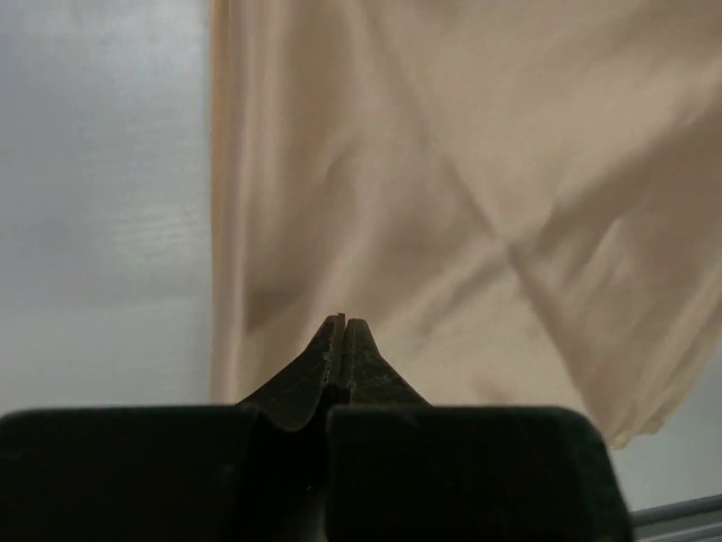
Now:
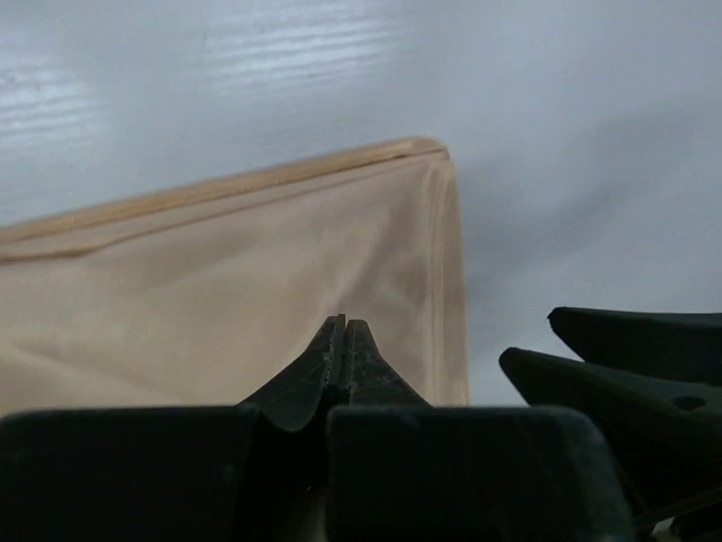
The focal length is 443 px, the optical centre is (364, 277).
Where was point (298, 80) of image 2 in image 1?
out of view
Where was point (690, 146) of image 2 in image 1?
out of view
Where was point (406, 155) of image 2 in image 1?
out of view
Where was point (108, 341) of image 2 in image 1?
[478, 121]
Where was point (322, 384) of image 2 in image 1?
on the gripper
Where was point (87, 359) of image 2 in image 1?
[448, 138]
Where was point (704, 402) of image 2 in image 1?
moved
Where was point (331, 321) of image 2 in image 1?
on the gripper
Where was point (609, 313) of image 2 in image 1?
out of view
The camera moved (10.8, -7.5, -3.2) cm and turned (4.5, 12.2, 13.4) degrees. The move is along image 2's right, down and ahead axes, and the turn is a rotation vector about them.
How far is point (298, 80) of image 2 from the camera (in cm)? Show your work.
Same point in image 1: out of view, so can't triangulate
Depth by eye ~ 19.3 cm
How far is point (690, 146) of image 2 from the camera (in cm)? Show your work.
Same point in image 1: out of view, so can't triangulate
Depth by eye ~ 32.8 cm
